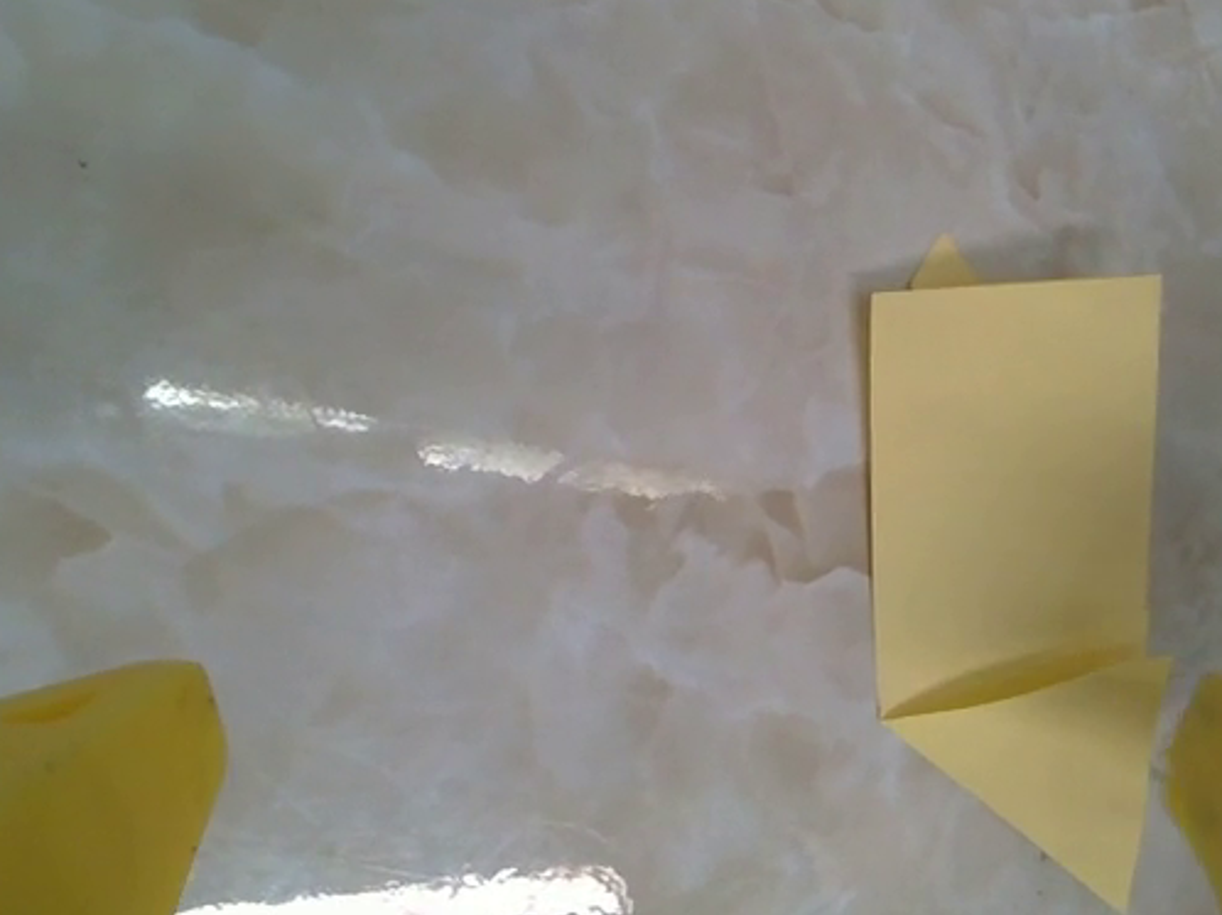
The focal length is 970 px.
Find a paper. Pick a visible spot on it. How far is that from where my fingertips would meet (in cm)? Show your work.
Where the fingertips would meet: pixel (701, 716), depth ≈ 9.4 cm
Paper: pixel (1012, 391), depth ≈ 24.4 cm
Ahead = object depth − fingertip depth = 24.4 − 9.4 = 15.0 cm
Right of the fingertips ≈ 8.0 cm
Down from the fingertips ≈ -2.7 cm
Distance = √(ahead² + right² + down²) = √(15.0² + 8.0² + (-2.7)²) = 17.2 cm
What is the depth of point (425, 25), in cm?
16.5
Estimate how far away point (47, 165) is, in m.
0.135
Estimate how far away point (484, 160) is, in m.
0.172
